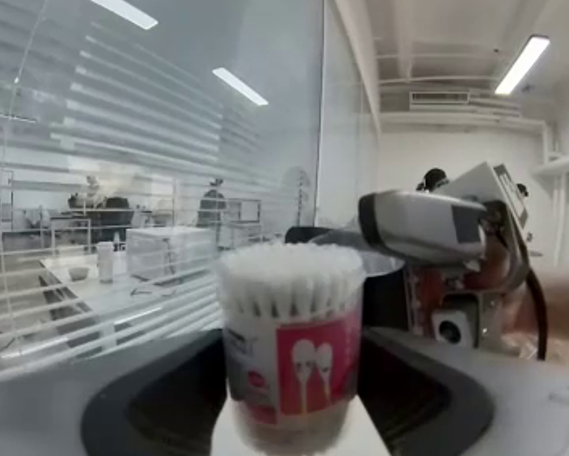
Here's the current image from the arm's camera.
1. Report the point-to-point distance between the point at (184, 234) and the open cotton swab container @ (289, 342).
40.1 cm
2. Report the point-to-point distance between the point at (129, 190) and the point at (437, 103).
432.1 cm
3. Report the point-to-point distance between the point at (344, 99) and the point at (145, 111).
131.6 cm
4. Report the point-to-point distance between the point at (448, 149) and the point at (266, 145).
440.8 cm
